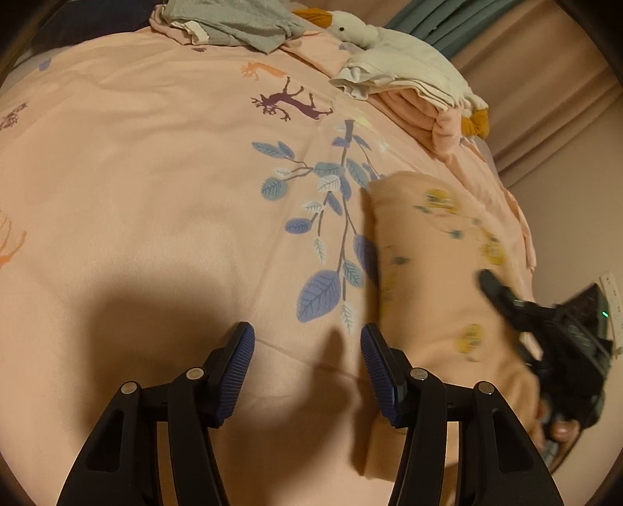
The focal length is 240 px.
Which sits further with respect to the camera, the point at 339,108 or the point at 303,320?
the point at 339,108

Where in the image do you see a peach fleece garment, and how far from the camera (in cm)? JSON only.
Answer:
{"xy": [440, 273], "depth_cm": 14.1}

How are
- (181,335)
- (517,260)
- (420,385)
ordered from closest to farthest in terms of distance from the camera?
(420,385) < (181,335) < (517,260)

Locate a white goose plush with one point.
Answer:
[388,38]

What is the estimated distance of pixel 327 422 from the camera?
0.372ft

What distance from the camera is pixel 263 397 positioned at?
10.4 centimetres

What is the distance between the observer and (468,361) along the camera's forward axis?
11.5 cm

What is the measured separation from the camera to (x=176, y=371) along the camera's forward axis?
9.0cm

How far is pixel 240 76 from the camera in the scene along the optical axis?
0.711 feet

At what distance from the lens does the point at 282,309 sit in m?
0.130

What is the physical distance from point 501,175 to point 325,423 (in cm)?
178.8

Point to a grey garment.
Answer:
[240,19]

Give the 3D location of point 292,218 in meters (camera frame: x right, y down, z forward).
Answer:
(-0.013, -0.033, 0.162)

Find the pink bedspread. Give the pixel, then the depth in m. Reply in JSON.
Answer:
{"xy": [155, 174], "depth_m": 0.120}

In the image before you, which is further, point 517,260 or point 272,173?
point 517,260

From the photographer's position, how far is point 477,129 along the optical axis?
592mm

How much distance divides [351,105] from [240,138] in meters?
0.262

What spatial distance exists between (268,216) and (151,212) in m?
0.075

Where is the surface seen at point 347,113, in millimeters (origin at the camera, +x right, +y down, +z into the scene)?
(55, -230, 303)

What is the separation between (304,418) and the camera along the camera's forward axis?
10.9 cm

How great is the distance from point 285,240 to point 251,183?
0.049 m
